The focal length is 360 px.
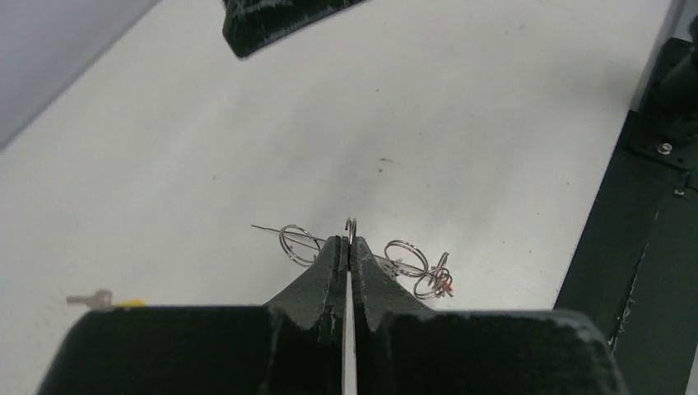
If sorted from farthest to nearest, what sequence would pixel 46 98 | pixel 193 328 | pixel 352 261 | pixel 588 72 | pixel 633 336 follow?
pixel 46 98 → pixel 588 72 → pixel 633 336 → pixel 352 261 → pixel 193 328

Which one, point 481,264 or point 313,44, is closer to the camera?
point 481,264

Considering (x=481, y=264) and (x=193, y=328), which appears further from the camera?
(x=481, y=264)

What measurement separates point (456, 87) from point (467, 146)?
0.296 feet

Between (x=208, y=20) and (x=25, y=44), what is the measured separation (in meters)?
0.240

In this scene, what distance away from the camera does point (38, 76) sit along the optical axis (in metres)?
0.498

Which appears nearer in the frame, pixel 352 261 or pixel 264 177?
pixel 352 261

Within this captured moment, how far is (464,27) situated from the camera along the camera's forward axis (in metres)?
0.516

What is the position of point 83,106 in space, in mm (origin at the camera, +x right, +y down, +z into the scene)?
(-395, -136, 516)

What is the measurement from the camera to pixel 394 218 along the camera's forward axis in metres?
0.415

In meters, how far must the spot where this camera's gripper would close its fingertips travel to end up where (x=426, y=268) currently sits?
0.261

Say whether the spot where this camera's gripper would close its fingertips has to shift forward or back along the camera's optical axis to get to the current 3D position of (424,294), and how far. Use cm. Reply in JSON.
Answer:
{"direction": "forward", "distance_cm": 23.1}

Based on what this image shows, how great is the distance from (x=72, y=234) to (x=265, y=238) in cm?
24.6

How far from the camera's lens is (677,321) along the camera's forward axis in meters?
0.352

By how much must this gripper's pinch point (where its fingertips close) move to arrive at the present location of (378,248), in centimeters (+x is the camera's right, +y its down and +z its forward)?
(2.9, 3.7, 25.3)

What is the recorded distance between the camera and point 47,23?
476 mm

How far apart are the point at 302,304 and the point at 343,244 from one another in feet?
0.172

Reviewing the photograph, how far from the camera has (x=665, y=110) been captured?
42.9 centimetres

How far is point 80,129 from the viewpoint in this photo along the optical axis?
50.0 cm

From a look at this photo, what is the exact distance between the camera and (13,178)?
47.7 centimetres

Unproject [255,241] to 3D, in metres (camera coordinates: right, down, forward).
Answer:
(-0.115, 0.049, 0.417)

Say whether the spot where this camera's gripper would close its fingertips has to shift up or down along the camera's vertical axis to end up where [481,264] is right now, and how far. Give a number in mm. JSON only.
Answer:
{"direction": "down", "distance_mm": 52}

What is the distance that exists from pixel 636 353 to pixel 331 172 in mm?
369

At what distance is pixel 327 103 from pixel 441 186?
191 millimetres

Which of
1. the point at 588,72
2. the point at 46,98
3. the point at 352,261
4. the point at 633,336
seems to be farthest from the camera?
the point at 46,98

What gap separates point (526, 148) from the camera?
436mm

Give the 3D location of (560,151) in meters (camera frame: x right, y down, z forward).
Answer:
(0.250, -0.058, 0.431)
